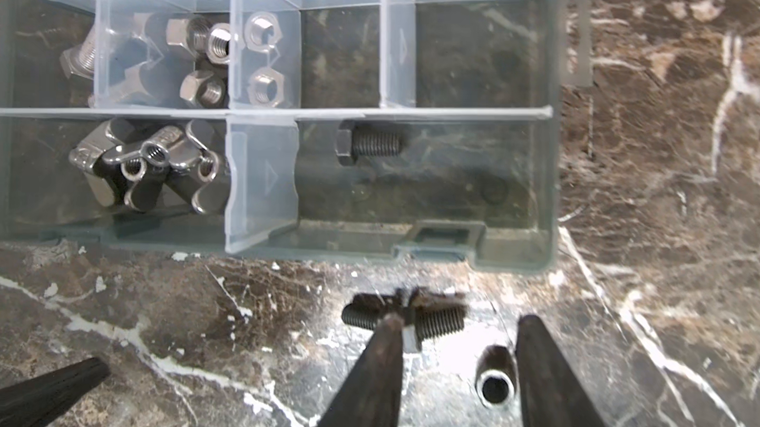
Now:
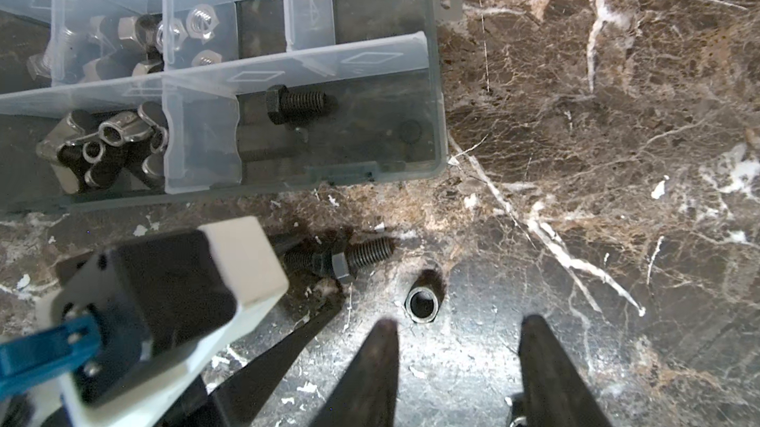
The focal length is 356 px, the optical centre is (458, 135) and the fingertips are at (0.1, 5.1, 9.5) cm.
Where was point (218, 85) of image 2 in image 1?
[283, 117]
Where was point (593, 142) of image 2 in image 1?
[708, 233]
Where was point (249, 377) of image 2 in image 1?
out of view
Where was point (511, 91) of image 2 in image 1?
[617, 160]
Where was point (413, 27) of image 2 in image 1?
[509, 71]
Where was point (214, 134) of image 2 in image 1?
[275, 173]
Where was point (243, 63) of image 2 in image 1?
[326, 112]
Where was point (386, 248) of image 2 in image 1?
[458, 319]
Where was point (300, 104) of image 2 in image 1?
[373, 149]
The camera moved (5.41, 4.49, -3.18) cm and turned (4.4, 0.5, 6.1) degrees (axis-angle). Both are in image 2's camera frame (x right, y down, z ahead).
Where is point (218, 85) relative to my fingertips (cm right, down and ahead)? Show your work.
Same point in image 1: (283, 117)
Lens distortion: small
Without the rotation = (283, 117) rotated by (-4.4, -0.5, -6.1) degrees = (279, 163)
Disparity in y = 163 - 85 = 78 px
Pixels from centre = 163 - 135 = 28 px
Depth = (focal length * move down - pixels from centre * move ahead) / disparity = (356 * 4.49 - 28 * (-3.18)) / 78 = (1598.44 - (-89.04)) / 78 = 1687.48 / 78 = 21.6 cm
Right of the camera ~ -14.6 cm
Down from the camera ~ -2.9 cm
From the fingertips = (right, down, depth) - fingertips = (-14.6, -2.9, 21.6) - (0.1, 5.1, 9.5) = (-14.7, -8.0, 12.1) cm
Between the fingers? no
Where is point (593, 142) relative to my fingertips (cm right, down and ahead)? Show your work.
Same point in image 1: (708, 233)
Lens distortion: small
Without the rotation = (708, 233) rotated by (-4.4, -0.5, -6.1) degrees = (719, 235)
Disparity in x = 719 - 593 = 126 px
Pixels from centre = 719 - 458 = 261 px
Depth = (focal length * move right - pixels from centre * move ahead) / disparity = (356 * 5.41 - 261 * (-3.18)) / 126 = (1925.96 - (-829.98)) / 126 = 2755.94 / 126 = 21.9 cm
Right of the camera = (x - centre x) * depth / focal length = (593 - 458) * 21.9 / 356 = 8.3 cm
Down from the camera = (y - centre y) * depth / focal length = (142 - 135) * 21.9 / 356 = 0.4 cm
From the fingertips = (right, down, depth) - fingertips = (8.3, 0.4, 21.9) - (0.1, 5.1, 9.5) = (8.2, -4.7, 12.4) cm
Between the fingers? no
